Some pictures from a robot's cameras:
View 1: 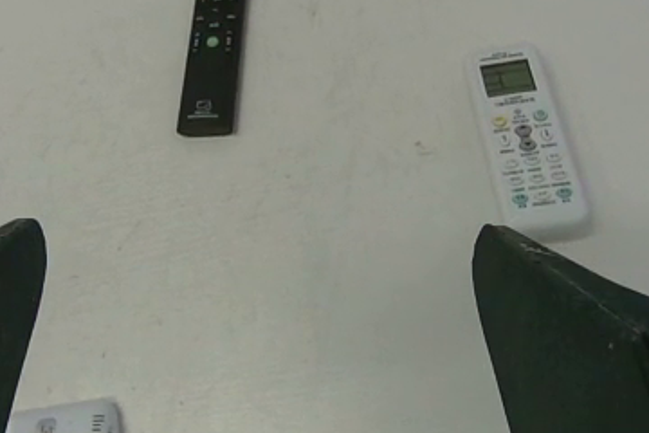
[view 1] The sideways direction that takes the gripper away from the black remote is right.
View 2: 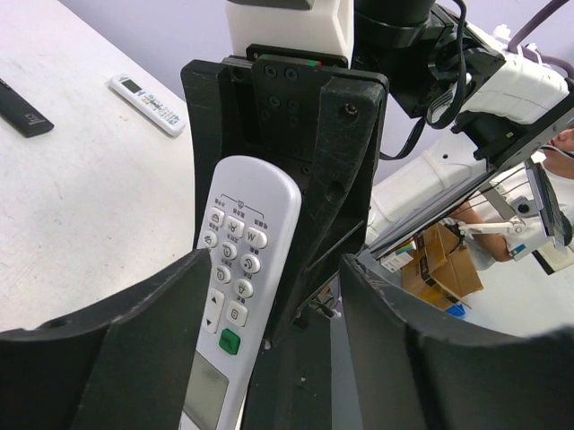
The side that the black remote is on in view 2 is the left.
